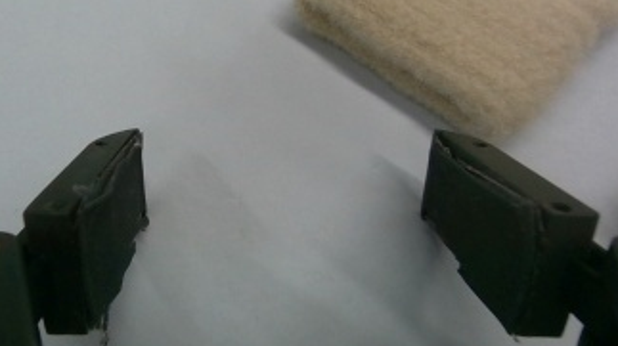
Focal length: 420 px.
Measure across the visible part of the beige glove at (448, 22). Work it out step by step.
True size ≈ 9.5 cm
Edge pixels: (303, 22), (617, 22)
Apparent size = 617 − 303 = 314 px
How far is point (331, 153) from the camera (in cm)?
11.8
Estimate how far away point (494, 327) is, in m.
0.09
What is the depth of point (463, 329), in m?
0.10
